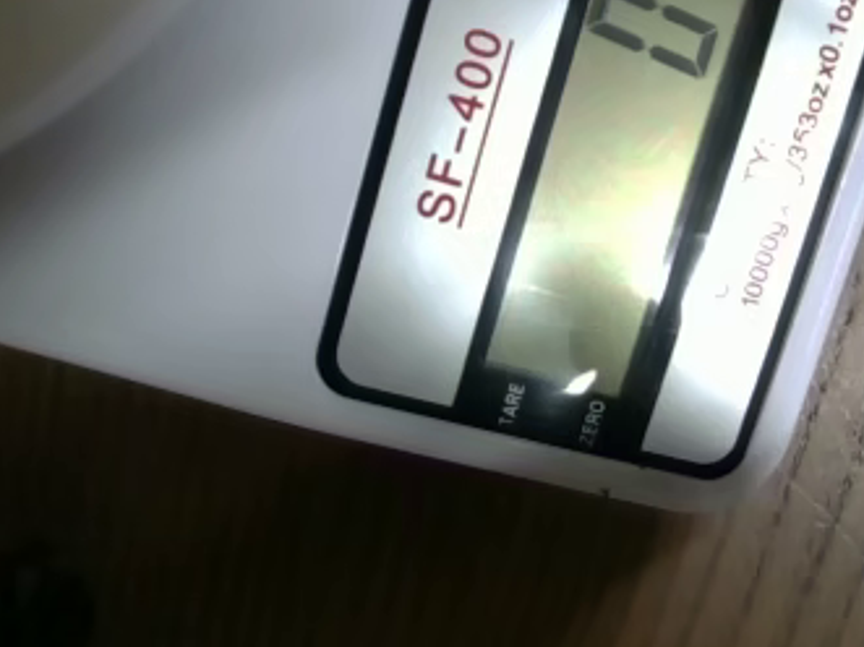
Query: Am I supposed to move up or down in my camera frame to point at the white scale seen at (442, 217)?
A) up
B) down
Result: A)
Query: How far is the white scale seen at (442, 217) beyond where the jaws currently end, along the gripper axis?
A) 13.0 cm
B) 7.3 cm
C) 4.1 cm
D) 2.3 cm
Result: D)
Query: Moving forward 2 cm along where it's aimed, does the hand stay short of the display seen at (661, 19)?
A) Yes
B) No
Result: A)
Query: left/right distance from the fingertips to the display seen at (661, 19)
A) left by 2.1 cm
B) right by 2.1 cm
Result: B)
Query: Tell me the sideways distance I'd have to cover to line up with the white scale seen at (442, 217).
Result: Left by 0.5 cm
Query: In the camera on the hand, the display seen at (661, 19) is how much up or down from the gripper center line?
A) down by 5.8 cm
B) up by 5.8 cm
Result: B)
